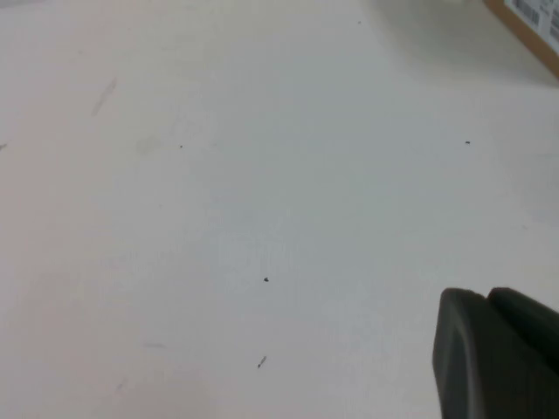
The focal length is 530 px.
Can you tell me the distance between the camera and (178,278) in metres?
0.304

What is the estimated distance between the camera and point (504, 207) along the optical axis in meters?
0.304

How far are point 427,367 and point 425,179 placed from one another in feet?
0.444

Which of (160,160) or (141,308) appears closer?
(141,308)

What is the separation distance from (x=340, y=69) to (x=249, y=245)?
21.8 centimetres

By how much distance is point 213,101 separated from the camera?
1.487 feet

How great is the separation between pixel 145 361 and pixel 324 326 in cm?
9.1

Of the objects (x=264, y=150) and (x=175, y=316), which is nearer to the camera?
(x=175, y=316)

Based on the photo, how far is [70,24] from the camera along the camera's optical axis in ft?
2.117

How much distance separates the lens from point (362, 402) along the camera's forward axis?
0.230 meters

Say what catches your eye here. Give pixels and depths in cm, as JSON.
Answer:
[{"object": "box", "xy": [532, 25], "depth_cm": 41.0}]

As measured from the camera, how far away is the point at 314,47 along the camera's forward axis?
49.9 cm

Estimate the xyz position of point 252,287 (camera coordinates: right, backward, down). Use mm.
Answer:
(-13, -290, 39)

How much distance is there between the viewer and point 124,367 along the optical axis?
0.265m

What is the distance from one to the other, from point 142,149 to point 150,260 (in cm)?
12.5

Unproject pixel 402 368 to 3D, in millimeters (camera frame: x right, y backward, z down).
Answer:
(57, -239, 69)

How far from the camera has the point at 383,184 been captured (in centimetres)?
33.6
